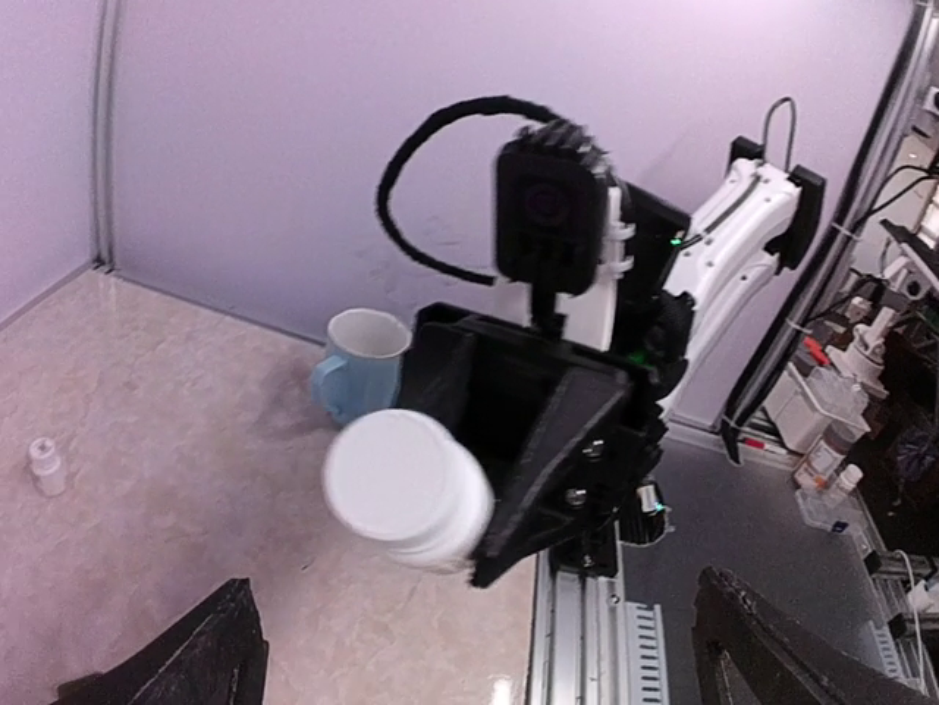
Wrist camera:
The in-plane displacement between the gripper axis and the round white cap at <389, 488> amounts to 18 millimeters to the left and 17 millimeters up.
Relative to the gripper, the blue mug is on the left.
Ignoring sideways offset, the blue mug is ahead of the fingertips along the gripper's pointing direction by 361 millimeters.
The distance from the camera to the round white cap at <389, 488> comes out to 103 millimeters.
